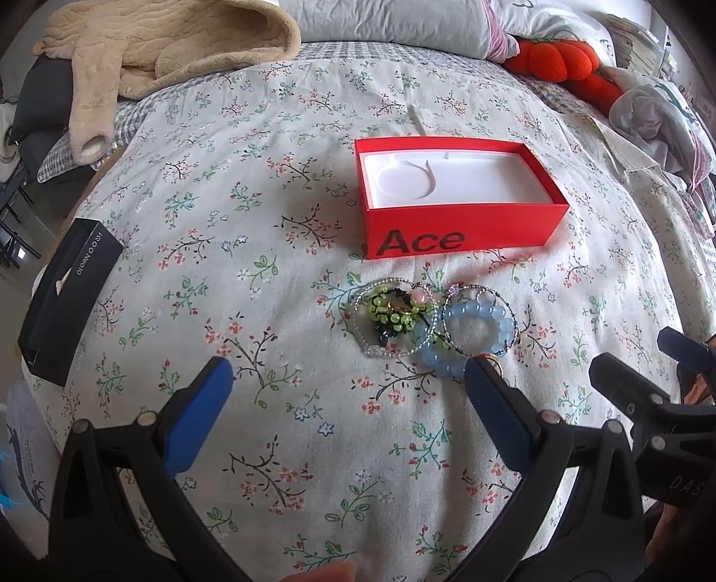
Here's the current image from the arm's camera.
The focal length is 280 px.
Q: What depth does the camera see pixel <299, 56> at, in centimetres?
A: 41.3
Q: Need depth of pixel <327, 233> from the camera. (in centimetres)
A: 23.3
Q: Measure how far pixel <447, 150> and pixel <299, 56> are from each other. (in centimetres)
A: 42.6
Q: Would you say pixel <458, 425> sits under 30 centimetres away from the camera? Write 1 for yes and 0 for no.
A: 1
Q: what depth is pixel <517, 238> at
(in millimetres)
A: 206
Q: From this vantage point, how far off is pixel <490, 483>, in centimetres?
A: 12.2
